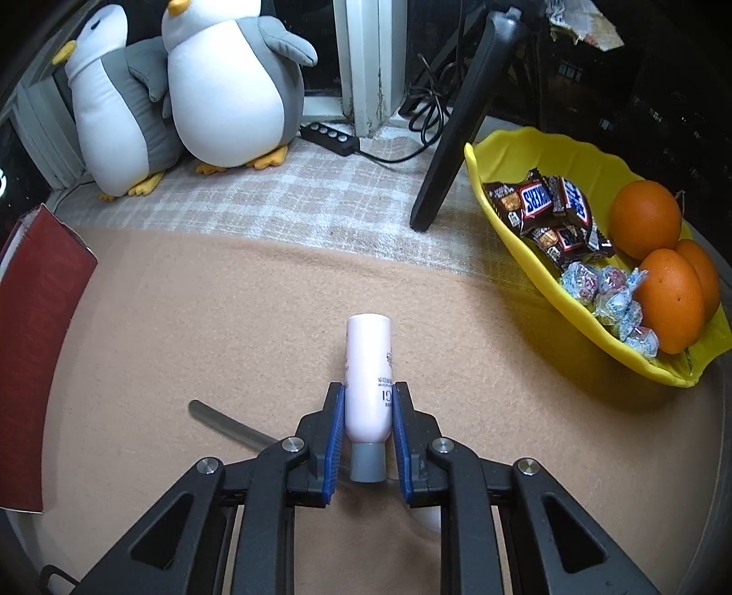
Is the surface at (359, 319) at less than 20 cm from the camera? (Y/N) Y
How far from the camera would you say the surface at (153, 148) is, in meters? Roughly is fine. About 0.20 m
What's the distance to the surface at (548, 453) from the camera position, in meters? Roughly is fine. About 0.12 m
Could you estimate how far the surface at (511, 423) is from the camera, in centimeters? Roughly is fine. About 13 cm
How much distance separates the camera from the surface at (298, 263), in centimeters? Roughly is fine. About 17 cm
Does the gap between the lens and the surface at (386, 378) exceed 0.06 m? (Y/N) Y
